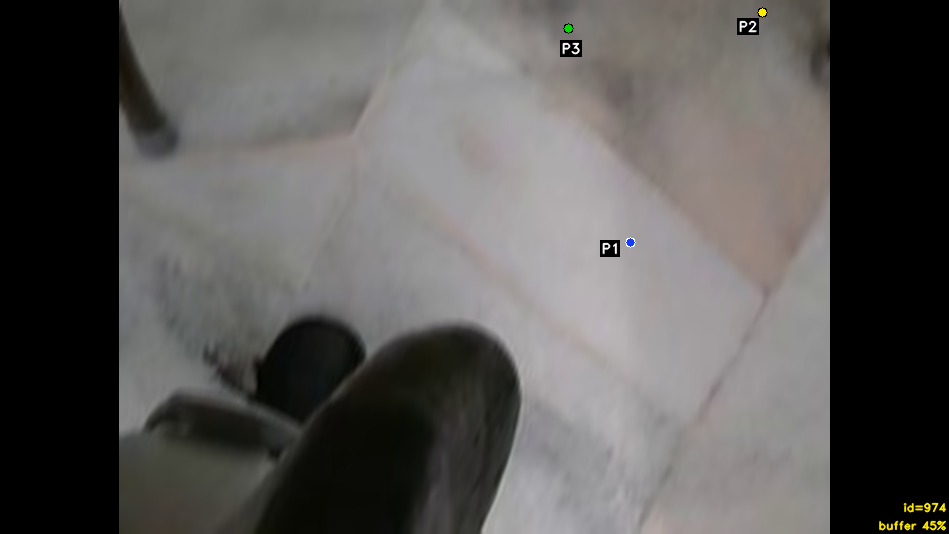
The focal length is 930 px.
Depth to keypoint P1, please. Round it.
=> 0.63 m
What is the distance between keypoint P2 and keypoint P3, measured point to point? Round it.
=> 0.14 m
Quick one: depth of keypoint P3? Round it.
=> 0.63 m
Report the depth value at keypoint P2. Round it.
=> 0.64 m
